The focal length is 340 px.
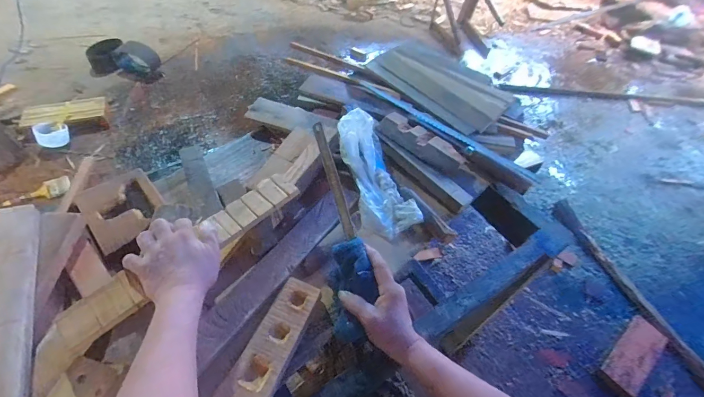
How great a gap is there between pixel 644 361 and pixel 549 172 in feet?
3.018

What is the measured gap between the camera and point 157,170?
2.099 ft

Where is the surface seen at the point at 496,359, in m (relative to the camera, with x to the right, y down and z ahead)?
(0.481, 0.535, 1.128)

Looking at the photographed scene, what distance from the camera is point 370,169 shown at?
2.004 feet

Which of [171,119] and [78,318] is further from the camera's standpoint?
[171,119]

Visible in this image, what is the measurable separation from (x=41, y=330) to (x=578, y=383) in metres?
1.383

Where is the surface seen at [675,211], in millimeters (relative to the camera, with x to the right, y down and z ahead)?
(1700, 68, 1781)

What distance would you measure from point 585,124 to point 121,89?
266.1cm

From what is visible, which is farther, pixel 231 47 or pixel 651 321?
pixel 231 47

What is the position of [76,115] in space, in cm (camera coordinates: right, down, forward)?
(-134.4, -40.2, 165.4)

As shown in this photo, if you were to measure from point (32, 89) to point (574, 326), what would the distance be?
2.740 meters

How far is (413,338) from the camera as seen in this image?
43.2 cm

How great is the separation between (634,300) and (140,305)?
1.724 m

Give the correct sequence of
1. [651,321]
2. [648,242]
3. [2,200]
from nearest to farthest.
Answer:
[651,321]
[2,200]
[648,242]

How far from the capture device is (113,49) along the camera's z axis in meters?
2.006

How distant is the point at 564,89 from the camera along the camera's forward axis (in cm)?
240.8

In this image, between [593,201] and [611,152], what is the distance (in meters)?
0.579

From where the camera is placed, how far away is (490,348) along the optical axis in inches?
45.02

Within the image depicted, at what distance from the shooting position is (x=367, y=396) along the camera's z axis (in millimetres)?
497

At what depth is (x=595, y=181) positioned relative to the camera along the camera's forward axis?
1.776m

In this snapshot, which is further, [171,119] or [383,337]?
[171,119]

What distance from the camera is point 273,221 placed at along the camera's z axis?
52.8 centimetres

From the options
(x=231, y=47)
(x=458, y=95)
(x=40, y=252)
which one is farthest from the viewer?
(x=231, y=47)
